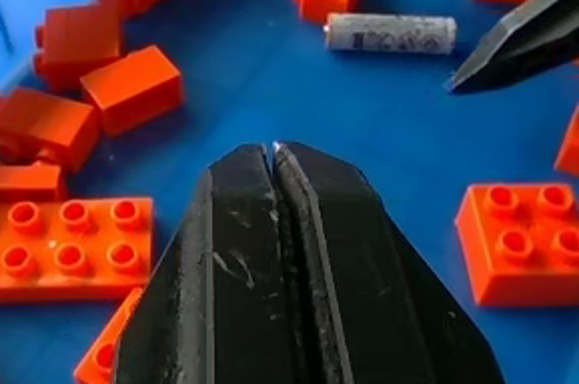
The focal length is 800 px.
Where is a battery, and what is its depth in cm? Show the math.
Position in the image: (351, 31)
Opposite edges: (325, 30), (455, 36)
Span in the image = sqrt((455 - 325)^2 + (36 - 30)^2) = 130 px
Physical span ≈ 4.4 cm
Distance = focal length * physical span / span in the image = 800 * 4.4 / 130 = 27.1 cm
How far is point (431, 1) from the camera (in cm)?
29.5
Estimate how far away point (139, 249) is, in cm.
21.9
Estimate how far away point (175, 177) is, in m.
0.247
